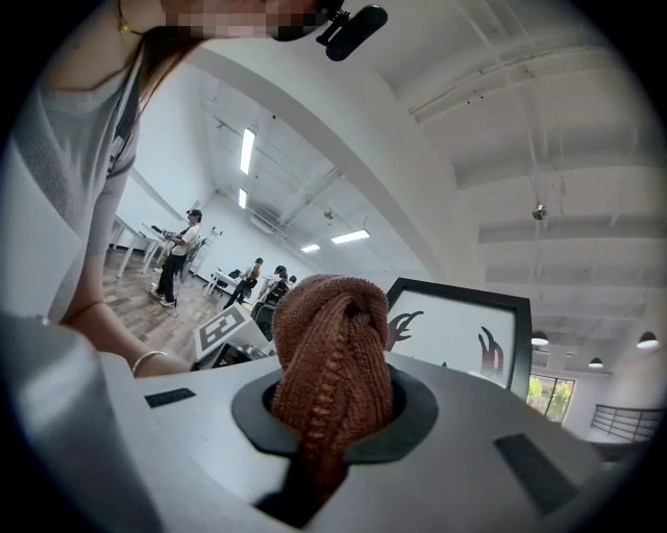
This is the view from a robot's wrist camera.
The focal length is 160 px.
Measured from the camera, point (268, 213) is 567.6 centimeters away.
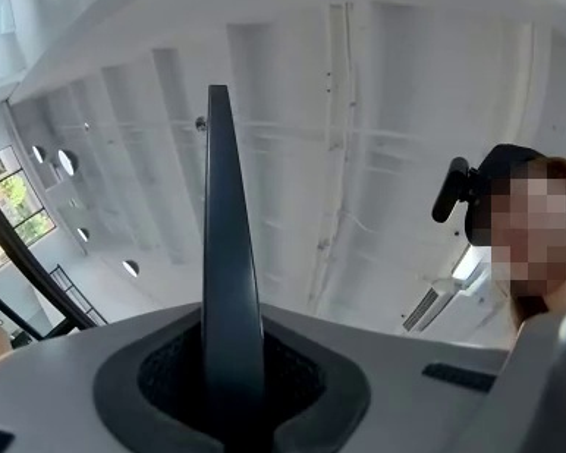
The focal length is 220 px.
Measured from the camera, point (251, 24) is 188.5 centimeters away.
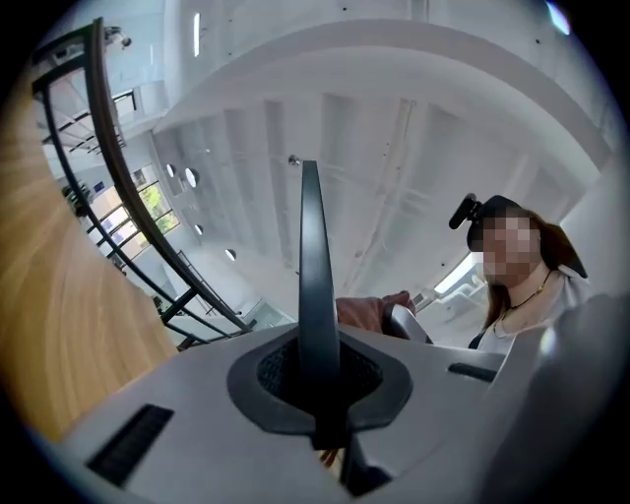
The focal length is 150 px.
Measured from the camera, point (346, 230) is 332.7 centimeters away.
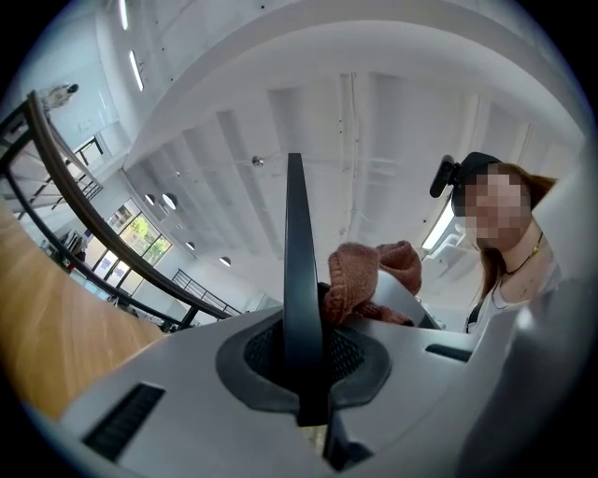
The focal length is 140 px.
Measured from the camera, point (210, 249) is 667.1 centimeters away.
